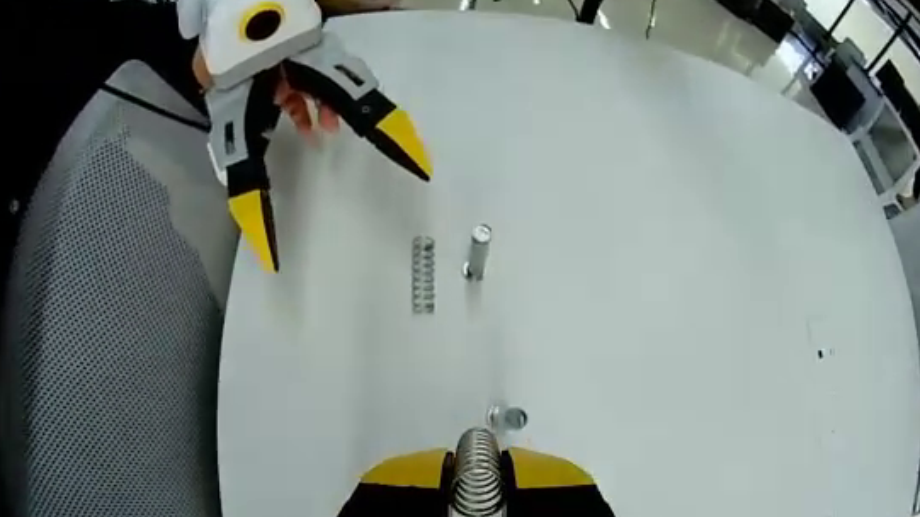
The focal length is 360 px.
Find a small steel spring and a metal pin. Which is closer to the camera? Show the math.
Small steel spring: at (422, 245), depth: about 25.6 cm
Metal pin: at (482, 233), depth: about 20.1 cm
Depths: 20.1 < 25.6
Closer: metal pin
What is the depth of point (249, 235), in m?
0.176
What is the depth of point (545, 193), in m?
0.285
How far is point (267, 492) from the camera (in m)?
0.195
